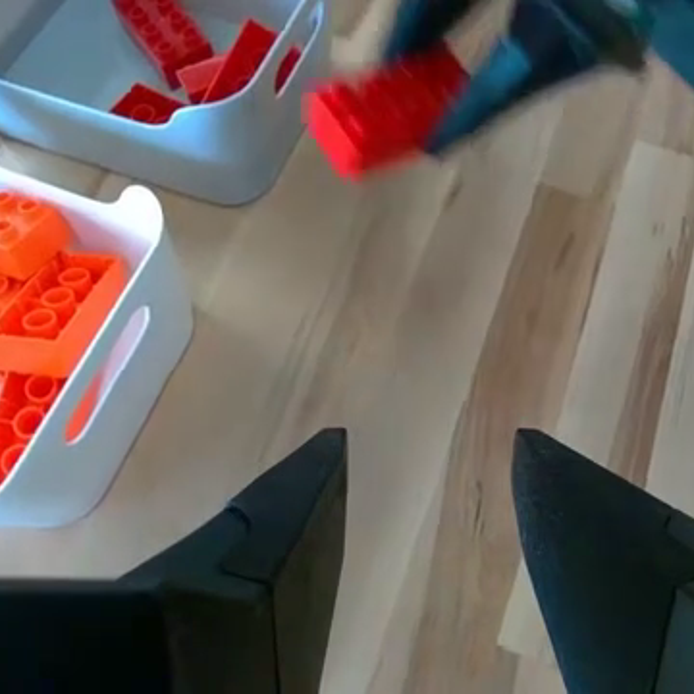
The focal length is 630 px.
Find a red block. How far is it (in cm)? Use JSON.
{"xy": [371, 114], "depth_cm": 20.1}
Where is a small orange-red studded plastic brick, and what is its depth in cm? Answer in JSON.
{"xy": [16, 234], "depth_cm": 26.6}
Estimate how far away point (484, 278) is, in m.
0.315
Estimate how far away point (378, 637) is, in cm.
25.3
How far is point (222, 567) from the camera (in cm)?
6.1
